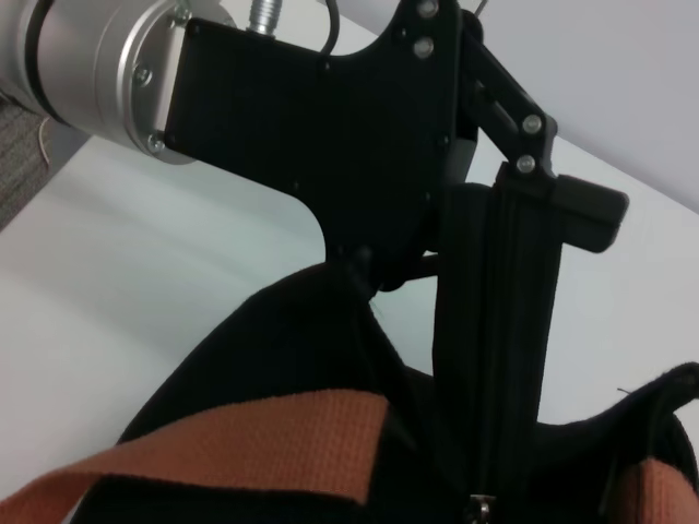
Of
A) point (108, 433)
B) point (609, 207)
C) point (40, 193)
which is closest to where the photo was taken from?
point (609, 207)

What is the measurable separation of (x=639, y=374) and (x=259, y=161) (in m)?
0.355

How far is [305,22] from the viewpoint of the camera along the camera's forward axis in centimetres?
53.6

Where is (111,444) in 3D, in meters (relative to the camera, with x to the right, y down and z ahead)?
(-0.108, 0.080, 0.294)

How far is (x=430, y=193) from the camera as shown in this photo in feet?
0.567

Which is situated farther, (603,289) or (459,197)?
(603,289)

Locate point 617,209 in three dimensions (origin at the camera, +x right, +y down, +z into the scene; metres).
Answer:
(0.060, -0.013, 0.153)

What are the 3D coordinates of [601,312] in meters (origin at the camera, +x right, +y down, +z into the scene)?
(0.173, 0.035, 0.471)

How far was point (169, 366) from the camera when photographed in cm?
32.4

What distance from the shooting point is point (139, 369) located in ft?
1.044

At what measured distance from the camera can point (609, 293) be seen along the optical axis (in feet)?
1.599

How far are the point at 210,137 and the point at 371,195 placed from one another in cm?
5.2

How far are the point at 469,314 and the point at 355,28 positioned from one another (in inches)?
17.67

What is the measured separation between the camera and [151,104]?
19.4cm

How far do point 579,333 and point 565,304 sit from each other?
0.024 meters

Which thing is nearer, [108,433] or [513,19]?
[108,433]

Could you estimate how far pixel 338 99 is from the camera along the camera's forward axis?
17.6cm

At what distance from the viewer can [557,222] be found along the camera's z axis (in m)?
0.157

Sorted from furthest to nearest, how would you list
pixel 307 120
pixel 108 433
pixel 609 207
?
pixel 108 433 → pixel 307 120 → pixel 609 207

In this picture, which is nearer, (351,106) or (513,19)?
(351,106)

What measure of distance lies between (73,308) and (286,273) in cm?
11.5

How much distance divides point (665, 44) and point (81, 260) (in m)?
0.477

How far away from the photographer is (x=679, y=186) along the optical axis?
2.050 feet
